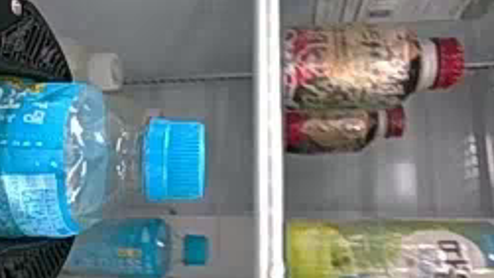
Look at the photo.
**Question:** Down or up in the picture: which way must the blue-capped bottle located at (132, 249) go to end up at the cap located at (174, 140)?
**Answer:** up

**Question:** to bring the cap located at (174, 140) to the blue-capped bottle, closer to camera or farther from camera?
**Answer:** farther

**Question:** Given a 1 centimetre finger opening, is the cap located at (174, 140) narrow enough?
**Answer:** nope

